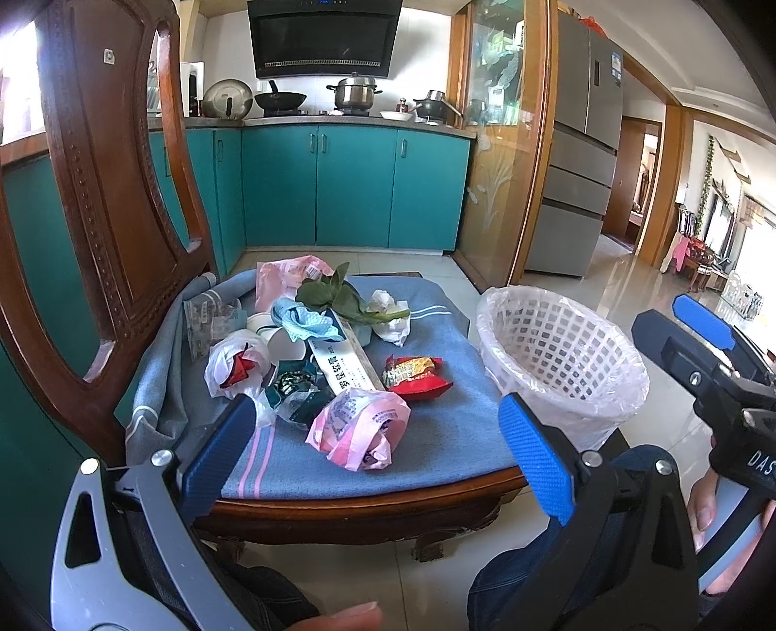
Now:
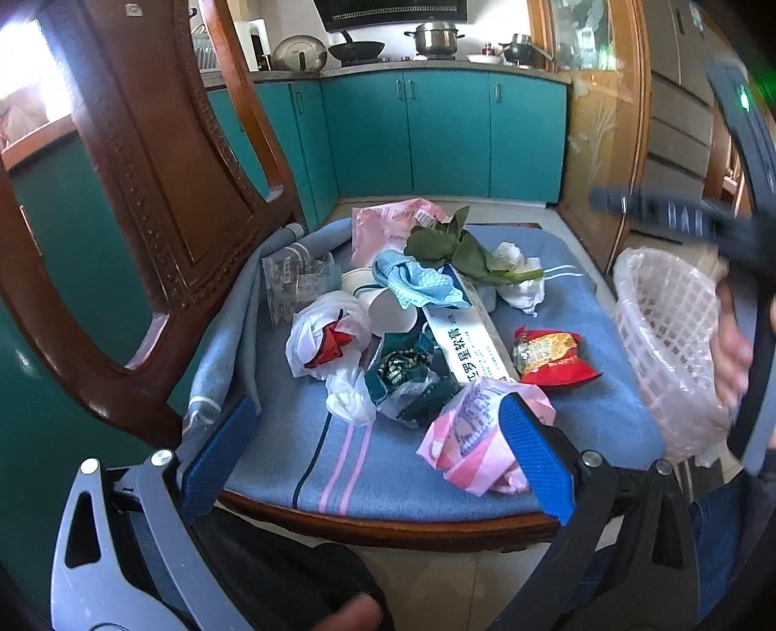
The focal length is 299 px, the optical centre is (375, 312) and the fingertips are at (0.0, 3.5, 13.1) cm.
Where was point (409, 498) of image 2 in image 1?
[305, 480]
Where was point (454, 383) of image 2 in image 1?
[330, 393]
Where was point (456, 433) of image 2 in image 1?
[333, 427]
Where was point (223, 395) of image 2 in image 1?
[159, 407]
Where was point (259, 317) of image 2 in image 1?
[182, 350]
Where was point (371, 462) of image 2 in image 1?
[275, 458]
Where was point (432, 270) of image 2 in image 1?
[316, 313]
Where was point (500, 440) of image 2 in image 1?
[361, 425]
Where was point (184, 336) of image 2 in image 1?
[126, 360]
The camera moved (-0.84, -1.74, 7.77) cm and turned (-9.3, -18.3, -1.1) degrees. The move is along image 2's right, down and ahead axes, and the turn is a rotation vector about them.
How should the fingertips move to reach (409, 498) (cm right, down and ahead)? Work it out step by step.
Same point in image 1: (305, 480)
Lens distortion: large, but it has little effect on this depth
Corrected for the turn = (305, 480) rotated by (9.3, 18.3, 1.1) degrees = (401, 417)
Parallax in y = 417 - 498 = -81 px
Pixels from centre = 417 - 312 = 105 px
Depth = (focal length · move down - pixels from centre · move ahead) / parallax = (299 · (-1.74) - 105 · 7.77) / (-81) = (-520.26 - 815.85) / (-81) = -1336.11 / (-81) = 16.5 cm
Right of the camera ≈ 2.2 cm
Down from the camera ≈ 12.0 cm
Offset = (right, down, depth) - fingertips = (2.2, 12.0, 16.5) - (0.0, 3.5, 13.1) = (2.2, 8.5, 3.4) cm
If I closed now, would that point be between the fingertips? no
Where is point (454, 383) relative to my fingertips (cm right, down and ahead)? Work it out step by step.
Same point in image 1: (330, 393)
Lens distortion: small
Corrected for the turn = (330, 393) rotated by (9.3, 18.3, 1.1) degrees = (425, 343)
Parallax in y = 343 - 383 = -40 px
Pixels from centre = 343 - 312 = 31 px
Depth = (focal length · move down - pixels from centre · move ahead) / parallax = (299 · (-1.74) - 31 · 7.77) / (-40) = (-520.26 - 240.87) / (-40) = -761.13 / (-40) = 19.0 cm
Right of the camera ≈ 5.2 cm
Down from the camera ≈ 4.7 cm
Offset = (right, down, depth) - fingertips = (5.2, 4.7, 19.0) - (0.0, 3.5, 13.1) = (5.2, 1.2, 5.9) cm
If I closed now, would that point be between the fingertips? no
